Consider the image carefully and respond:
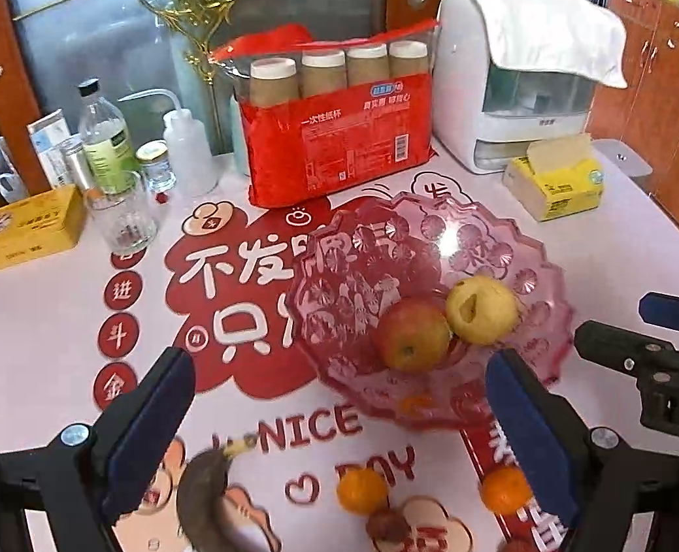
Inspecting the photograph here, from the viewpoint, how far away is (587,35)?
0.413 meters

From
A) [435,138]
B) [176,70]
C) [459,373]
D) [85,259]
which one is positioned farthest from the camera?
[435,138]

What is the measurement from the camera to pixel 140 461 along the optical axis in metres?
0.077

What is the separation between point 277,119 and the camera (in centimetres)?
43.2

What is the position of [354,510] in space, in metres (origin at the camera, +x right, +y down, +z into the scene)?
(0.012, 0.183, 0.275)

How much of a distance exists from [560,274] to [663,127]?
1.831m

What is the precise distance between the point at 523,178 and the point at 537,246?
17.3 cm

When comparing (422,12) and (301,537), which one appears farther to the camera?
(422,12)

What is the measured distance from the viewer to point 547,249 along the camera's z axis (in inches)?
18.87

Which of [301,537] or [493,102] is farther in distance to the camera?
[493,102]

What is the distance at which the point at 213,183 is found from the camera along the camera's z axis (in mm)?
563

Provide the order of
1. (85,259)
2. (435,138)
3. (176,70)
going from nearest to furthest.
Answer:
1. (85,259)
2. (176,70)
3. (435,138)

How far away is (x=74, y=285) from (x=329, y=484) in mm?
397

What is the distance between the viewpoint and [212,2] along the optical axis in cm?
46.4

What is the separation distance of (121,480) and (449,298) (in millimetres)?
347

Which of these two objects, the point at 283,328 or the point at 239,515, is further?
the point at 283,328

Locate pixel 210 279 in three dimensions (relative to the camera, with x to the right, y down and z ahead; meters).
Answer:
(-0.150, 0.006, 0.455)

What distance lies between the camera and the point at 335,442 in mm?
333

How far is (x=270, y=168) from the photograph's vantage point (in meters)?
0.477

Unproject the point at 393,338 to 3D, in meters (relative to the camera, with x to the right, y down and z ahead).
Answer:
(0.047, 0.054, 0.346)

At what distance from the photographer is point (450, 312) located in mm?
377

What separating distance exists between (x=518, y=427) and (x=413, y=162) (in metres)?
0.537

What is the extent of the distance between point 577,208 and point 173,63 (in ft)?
2.144
